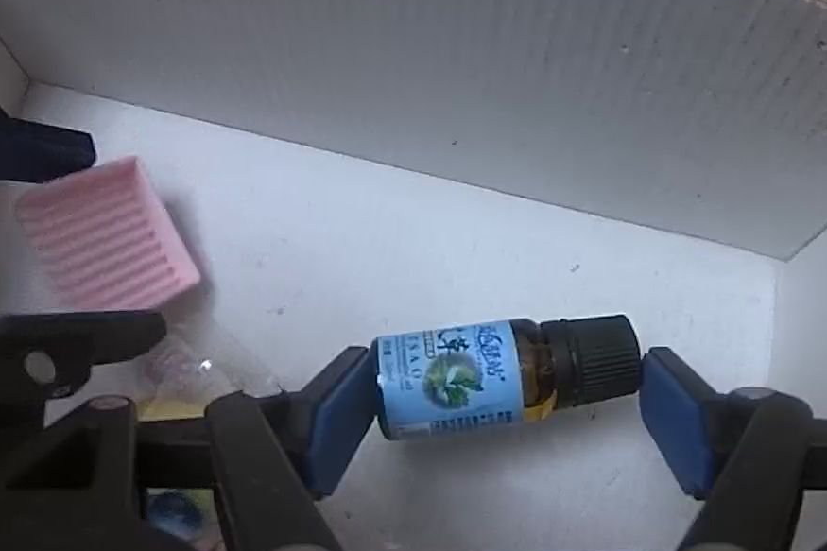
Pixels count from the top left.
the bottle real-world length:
54 mm.
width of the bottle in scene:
21 mm.
